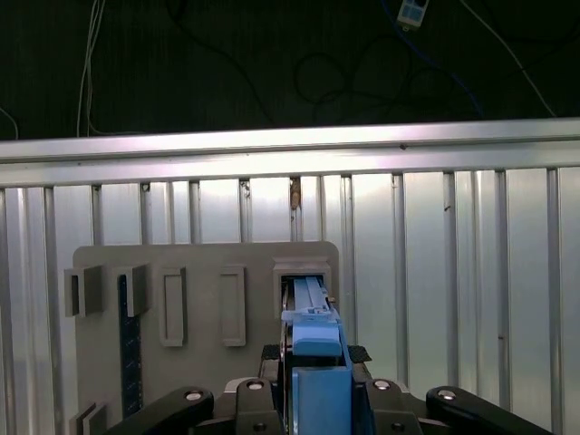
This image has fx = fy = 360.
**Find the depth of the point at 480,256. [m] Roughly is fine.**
0.28 m

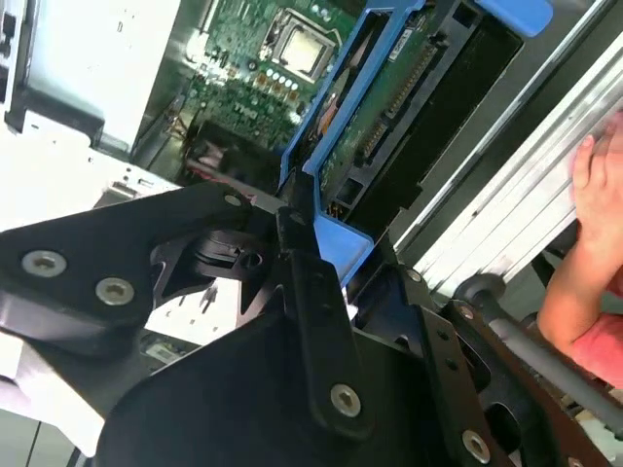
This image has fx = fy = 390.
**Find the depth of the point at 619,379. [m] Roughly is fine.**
0.64 m

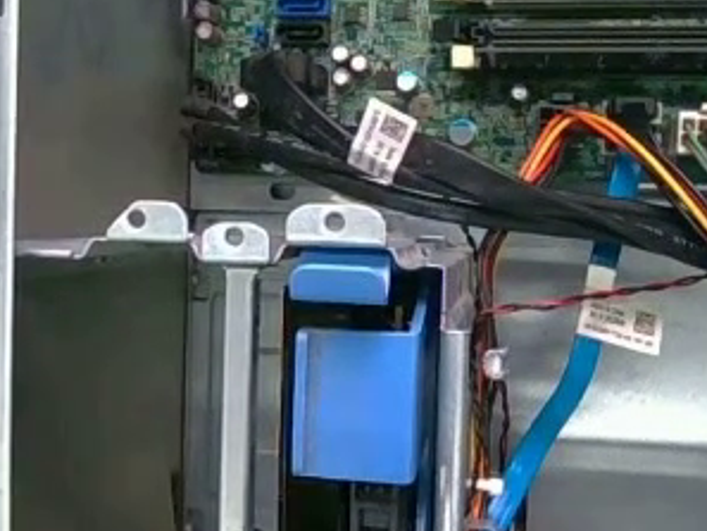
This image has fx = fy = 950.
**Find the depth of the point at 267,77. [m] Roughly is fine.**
0.26 m

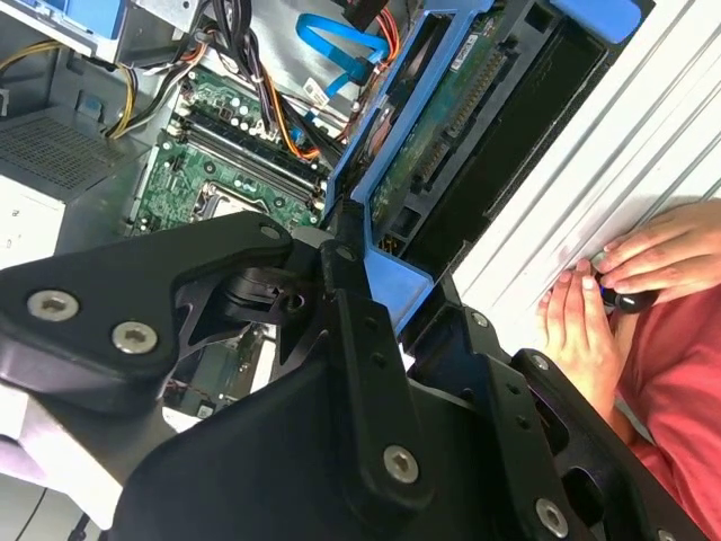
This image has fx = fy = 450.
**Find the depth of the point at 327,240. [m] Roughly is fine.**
0.13 m

